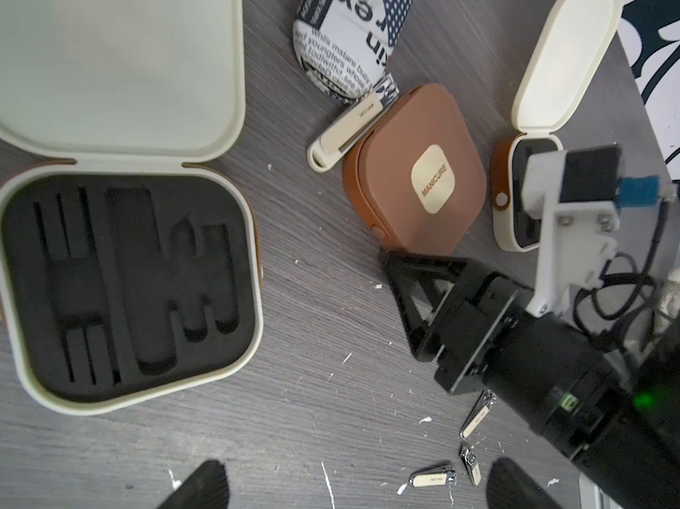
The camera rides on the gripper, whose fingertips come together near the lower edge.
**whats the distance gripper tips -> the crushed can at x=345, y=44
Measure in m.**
Right now, the crushed can at x=345, y=44 is 0.209 m from the gripper tips.

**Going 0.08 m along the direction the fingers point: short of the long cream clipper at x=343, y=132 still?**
yep

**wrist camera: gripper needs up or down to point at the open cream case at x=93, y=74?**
Seen from the hand camera, aiming at the open cream case at x=93, y=74 calls for a shift up.

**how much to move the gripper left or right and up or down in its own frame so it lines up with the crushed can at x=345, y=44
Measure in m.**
To line the gripper up with the crushed can at x=345, y=44 in its own frame, it should move 0.002 m left and 0.118 m up.

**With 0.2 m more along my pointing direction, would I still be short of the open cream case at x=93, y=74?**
nope

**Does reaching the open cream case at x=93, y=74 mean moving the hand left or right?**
The side of the gripper that the open cream case at x=93, y=74 is on is the left.

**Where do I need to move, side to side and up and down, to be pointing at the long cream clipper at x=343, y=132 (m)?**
Getting the TCP in line with the long cream clipper at x=343, y=132 takes 0.004 m left and 0.073 m up.

